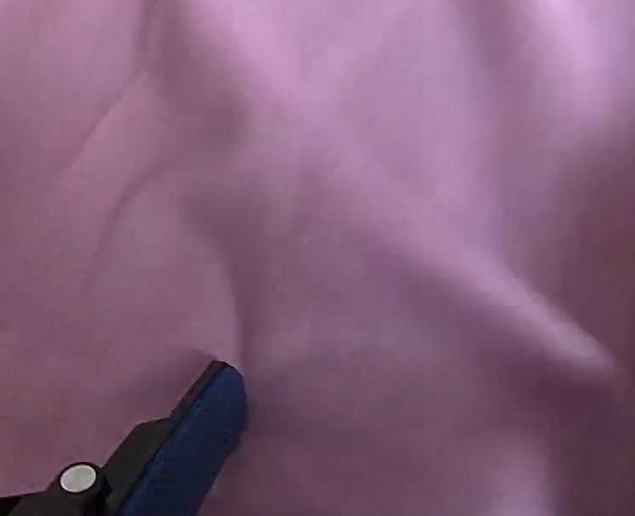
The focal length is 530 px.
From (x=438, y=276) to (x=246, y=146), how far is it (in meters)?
0.063

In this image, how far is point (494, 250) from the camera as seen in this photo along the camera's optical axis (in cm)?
12.0

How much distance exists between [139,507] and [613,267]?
0.379 feet

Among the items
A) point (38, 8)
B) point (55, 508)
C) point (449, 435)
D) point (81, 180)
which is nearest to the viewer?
point (55, 508)

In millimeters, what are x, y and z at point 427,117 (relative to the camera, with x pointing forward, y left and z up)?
(139, -29, 39)

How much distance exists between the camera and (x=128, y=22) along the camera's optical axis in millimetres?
179

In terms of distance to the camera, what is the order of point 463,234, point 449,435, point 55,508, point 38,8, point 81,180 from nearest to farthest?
point 55,508, point 449,435, point 463,234, point 81,180, point 38,8

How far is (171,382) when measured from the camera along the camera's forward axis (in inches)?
4.54

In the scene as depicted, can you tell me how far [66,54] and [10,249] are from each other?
84 mm

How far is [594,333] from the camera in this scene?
0.354ft

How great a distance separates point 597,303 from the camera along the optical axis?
11.1cm

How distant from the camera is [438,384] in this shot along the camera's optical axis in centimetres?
10.8

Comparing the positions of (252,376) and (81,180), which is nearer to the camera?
(252,376)

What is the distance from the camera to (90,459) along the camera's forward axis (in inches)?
4.23

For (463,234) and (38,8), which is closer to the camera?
(463,234)

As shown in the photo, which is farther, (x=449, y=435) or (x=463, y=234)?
(x=463, y=234)

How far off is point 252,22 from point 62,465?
0.463 feet

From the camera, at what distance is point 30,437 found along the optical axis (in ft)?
0.362

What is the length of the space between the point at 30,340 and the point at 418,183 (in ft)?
0.364

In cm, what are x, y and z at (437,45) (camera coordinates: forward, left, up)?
(14.9, -3.5, 6.5)

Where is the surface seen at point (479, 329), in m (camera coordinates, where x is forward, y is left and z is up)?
(0.112, -0.035, -0.016)

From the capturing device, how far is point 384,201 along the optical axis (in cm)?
12.9

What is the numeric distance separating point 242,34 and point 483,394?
130mm
